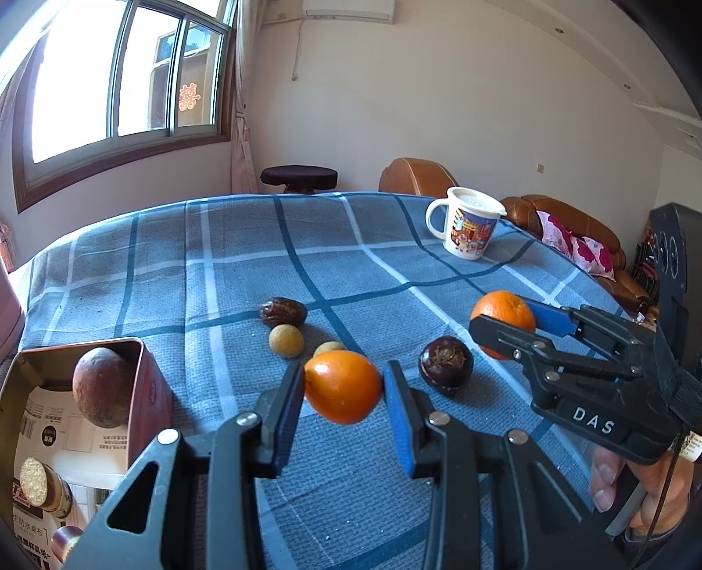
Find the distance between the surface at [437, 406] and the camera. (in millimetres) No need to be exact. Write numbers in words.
One hundred seventy-three millimetres.
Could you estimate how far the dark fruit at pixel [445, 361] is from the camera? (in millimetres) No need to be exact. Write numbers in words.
One hundred seventy-nine millimetres.
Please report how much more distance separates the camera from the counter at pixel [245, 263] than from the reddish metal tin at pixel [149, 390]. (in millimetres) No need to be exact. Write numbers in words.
One hundred seventy-nine millimetres.
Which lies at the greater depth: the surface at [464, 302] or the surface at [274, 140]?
The surface at [274, 140].
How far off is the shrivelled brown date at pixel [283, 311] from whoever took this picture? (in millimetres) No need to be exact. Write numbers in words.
Two hundred millimetres.
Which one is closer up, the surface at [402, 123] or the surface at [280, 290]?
The surface at [280, 290].
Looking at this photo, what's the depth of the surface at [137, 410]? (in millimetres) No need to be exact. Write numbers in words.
Ninety-seven millimetres.
